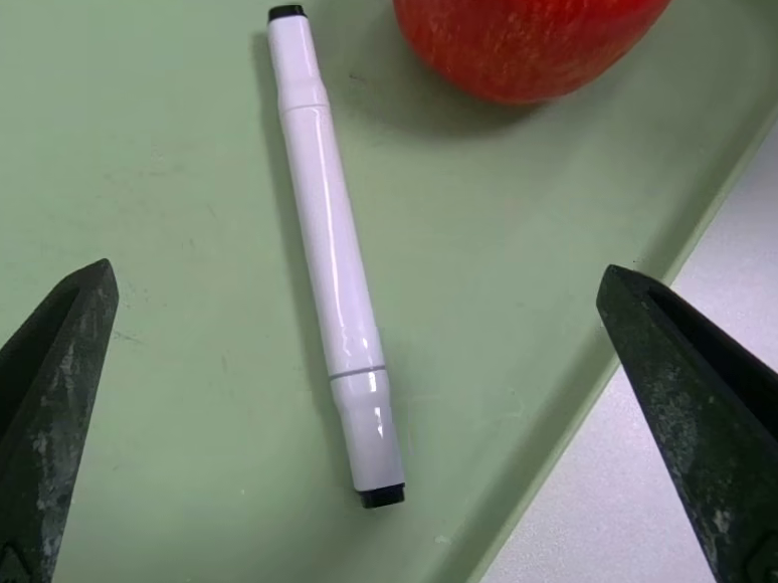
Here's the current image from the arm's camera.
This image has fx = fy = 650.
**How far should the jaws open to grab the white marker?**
0.6 inches.

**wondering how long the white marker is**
5.9 inches.

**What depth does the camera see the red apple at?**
5.9 inches.

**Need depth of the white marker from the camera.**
7.0 inches.

